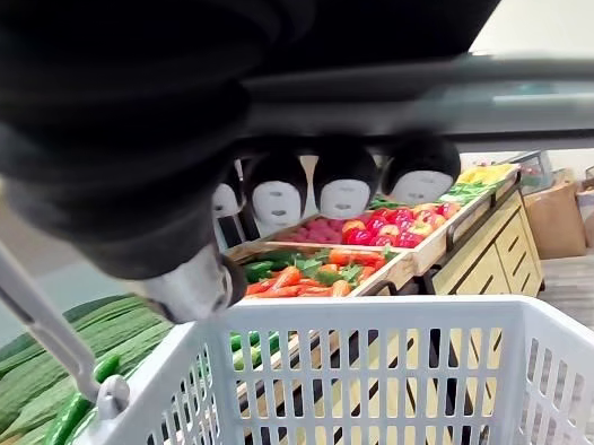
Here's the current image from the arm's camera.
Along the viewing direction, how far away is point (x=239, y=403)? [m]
0.29 m
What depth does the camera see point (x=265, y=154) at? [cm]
9 cm
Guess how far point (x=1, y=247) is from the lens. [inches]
4 in
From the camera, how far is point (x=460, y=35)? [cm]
7 cm
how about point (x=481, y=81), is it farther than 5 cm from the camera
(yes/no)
Yes
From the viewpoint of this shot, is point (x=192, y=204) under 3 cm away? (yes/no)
No
